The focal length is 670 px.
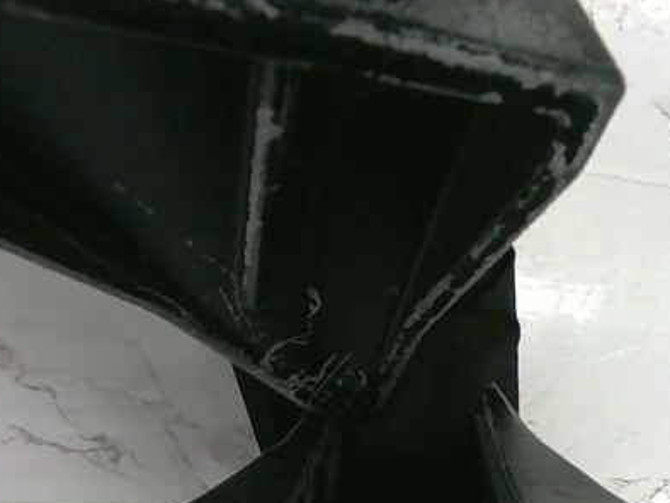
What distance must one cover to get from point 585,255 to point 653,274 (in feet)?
0.064

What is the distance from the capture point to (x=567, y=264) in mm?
156

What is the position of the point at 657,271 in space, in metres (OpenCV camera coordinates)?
(0.080, 0.005, 0.158)

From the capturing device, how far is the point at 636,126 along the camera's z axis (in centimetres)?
14.8

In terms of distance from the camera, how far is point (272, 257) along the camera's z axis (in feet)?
0.266

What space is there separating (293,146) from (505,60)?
27 millimetres

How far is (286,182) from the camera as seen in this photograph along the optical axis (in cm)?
7.1

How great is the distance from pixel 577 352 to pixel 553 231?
33mm

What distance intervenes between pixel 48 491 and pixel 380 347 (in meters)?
0.110

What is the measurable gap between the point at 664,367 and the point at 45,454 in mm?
155

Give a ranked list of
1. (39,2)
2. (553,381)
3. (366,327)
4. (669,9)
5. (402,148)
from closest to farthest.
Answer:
(39,2) → (402,148) → (366,327) → (669,9) → (553,381)

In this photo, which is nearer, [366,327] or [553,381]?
[366,327]

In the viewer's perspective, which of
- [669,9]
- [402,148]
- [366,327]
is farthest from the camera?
[669,9]

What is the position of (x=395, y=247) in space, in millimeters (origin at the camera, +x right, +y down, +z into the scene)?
(7, 0, 79)

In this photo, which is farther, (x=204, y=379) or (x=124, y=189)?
(x=204, y=379)

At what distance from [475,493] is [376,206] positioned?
2.73 inches

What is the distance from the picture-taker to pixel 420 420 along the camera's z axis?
0.389 ft

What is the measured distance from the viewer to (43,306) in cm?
15.3

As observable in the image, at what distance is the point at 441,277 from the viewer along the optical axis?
78 millimetres

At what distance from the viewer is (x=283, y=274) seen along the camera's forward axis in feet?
0.275

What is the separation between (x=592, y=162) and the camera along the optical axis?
15.1 centimetres

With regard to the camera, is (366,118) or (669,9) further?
(669,9)

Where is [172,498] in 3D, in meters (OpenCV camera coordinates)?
(-0.040, 0.061, 0.166)
